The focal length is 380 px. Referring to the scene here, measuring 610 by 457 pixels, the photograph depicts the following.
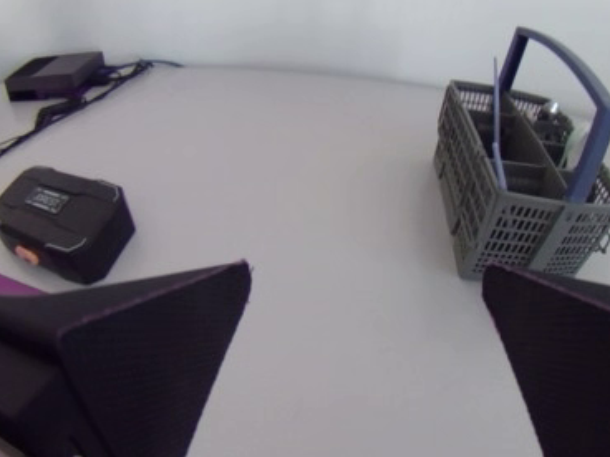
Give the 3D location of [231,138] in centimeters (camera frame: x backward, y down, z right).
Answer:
(-51.5, -12.5, -10.7)

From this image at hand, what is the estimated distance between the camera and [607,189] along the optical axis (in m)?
0.277

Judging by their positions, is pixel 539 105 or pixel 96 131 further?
pixel 96 131

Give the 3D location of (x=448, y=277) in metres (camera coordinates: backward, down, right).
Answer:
(-0.351, 0.051, 0.140)

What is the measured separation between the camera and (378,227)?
39.9cm

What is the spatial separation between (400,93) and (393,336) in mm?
477

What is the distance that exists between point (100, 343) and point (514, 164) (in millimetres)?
348

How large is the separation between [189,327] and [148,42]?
78.2 centimetres

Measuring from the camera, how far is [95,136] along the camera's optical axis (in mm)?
519

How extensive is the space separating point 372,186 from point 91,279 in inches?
13.11

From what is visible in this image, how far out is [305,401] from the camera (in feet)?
0.889

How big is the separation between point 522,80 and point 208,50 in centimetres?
63.9

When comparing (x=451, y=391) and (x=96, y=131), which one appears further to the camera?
(x=96, y=131)

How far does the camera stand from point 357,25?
0.602 metres

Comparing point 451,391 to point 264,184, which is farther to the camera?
point 264,184

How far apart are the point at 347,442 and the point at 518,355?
0.699ft

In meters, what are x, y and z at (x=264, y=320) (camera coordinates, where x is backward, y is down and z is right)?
(-0.321, 0.080, -0.037)

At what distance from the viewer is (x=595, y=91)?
0.205m

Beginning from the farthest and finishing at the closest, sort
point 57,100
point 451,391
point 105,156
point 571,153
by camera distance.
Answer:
point 57,100
point 105,156
point 571,153
point 451,391

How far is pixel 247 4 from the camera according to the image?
0.599m

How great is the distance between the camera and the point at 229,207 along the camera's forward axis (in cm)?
41.8

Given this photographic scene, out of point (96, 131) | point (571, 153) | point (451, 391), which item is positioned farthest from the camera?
point (96, 131)

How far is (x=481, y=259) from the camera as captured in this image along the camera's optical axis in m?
0.320
